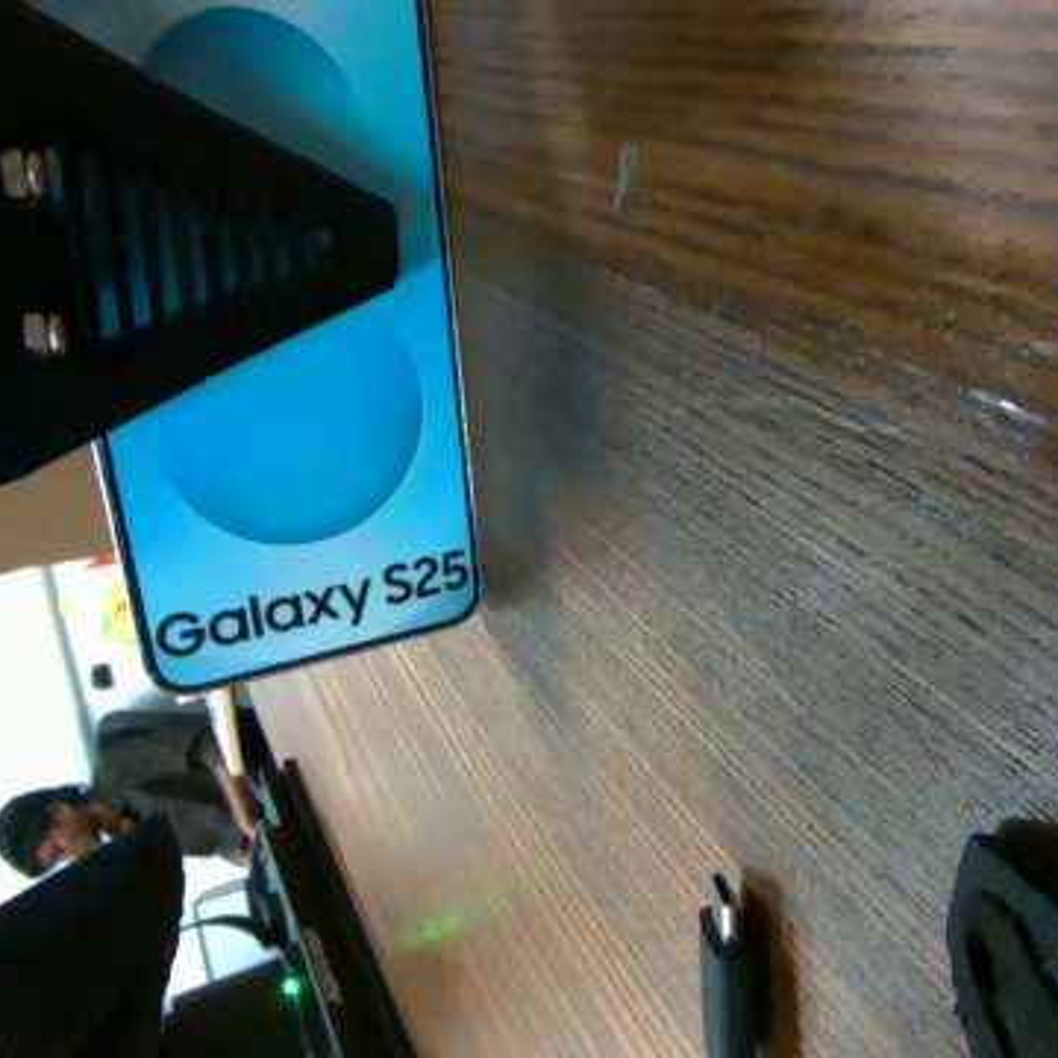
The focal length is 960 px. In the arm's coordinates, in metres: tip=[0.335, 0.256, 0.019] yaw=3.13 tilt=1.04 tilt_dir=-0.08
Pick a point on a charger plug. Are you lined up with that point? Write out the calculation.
Charger plug: at (730, 965)
Spot straight below the gripper: (837, 768)
Gap right in the image ≈ -0.012 m
Gap up in the image ≈ -0.039 m
Image right, in the arm's axes = (cos(yaw), sin(yaw)) = (cos(3.13), sin(3.13)) = (-1.000, 0.012)
Image up, in the arm's axes = (-sin(yaw), cos(yaw)) = (-0.012, -1.000)
Move = gap right × image right + gap up × image up = -0.012 × (-1.000, 0.012) + (-0.039) × (-0.012, -1.000) = (0.012, 0.039) m
Goal = tip + move = (0.335, 0.256) + (0.012, 0.039) = (0.347, 0.295) m
Length of the move = √(0.012² + 0.039²) = 0.041 m
Lined up (within 0.02 m)? 0.041 ≥ 0.02, so no
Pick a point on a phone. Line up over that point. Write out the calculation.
Phone: at (295, 468)
Spot straight below the gripper: (837, 768)
Gap right in the image ≈ -0.107 m
Gap up in the image ≈ 0.013 m
Image right, in the arm's axes = (cos(yaw), sin(yaw)) = (cos(3.13), sin(3.13)) = (-1.000, 0.012)
Image up, in the arm's axes = (-sin(yaw), cos(yaw)) = (-0.012, -1.000)
Move = gap right × image right + gap up × image up = -0.107 × (-1.000, 0.012) + 0.013 × (-0.012, -1.000) = (0.107, -0.014) m
Goal = tip + move = (0.335, 0.256) + (0.107, -0.014) = (0.442, 0.242) m
Length of the move = √(0.107² + (-0.014)²) = 0.108 m
Already lined up (within 0.02 m)? 0.108 ≥ 0.02, so no
